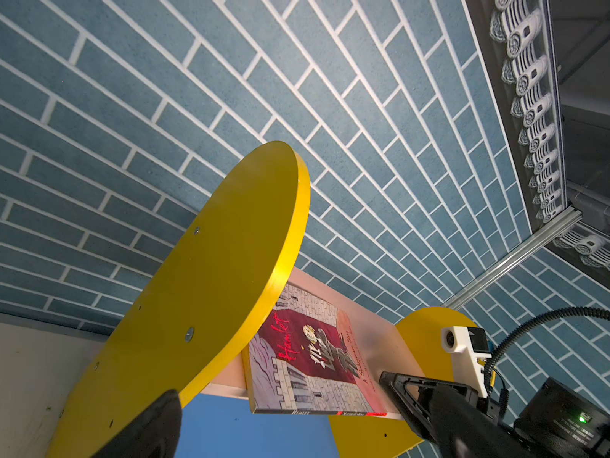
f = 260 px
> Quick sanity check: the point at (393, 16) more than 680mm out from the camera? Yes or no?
no
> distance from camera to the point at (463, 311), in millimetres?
825
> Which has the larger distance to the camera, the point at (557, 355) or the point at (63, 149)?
point at (557, 355)
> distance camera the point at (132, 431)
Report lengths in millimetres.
64
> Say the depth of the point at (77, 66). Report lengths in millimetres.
315
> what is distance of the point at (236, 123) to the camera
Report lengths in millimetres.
386
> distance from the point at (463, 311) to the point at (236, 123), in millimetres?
858
